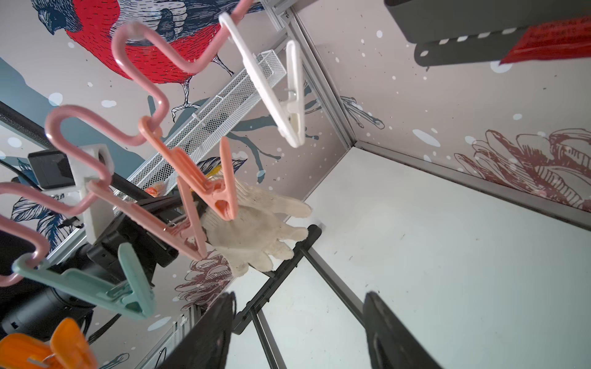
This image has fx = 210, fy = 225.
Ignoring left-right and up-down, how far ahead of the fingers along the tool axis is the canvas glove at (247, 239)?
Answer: about 15.8 cm
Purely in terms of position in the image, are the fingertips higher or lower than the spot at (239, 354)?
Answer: higher
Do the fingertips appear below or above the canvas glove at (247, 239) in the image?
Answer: below
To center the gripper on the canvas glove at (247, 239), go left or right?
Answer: left
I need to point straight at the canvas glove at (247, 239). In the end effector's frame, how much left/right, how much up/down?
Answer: left: 6.9 cm and down: 10.3 cm
